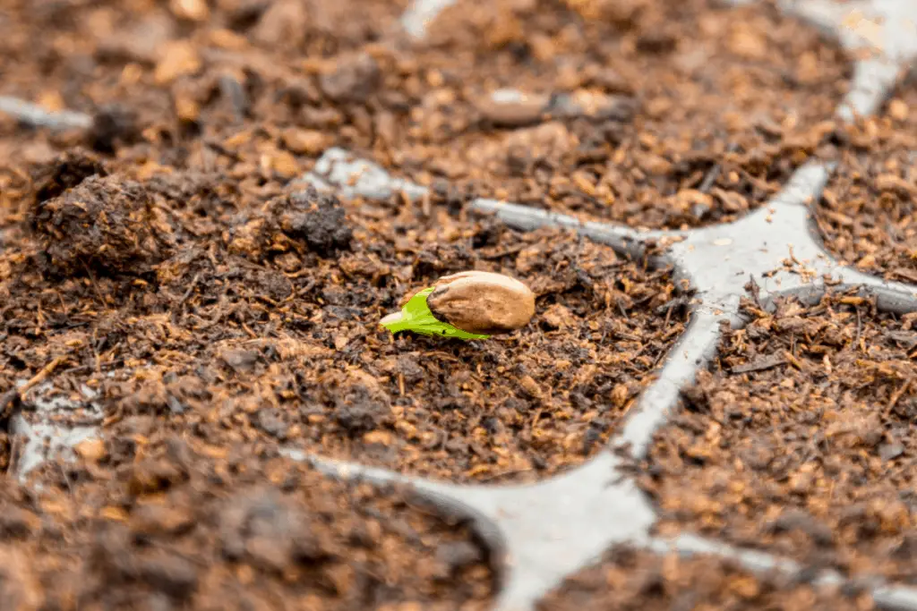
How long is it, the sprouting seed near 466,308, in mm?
13mm
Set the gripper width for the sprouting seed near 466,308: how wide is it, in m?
0.006m
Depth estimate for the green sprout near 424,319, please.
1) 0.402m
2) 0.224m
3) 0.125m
3
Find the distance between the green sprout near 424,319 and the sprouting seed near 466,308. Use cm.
0.5cm
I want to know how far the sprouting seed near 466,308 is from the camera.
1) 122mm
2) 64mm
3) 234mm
1
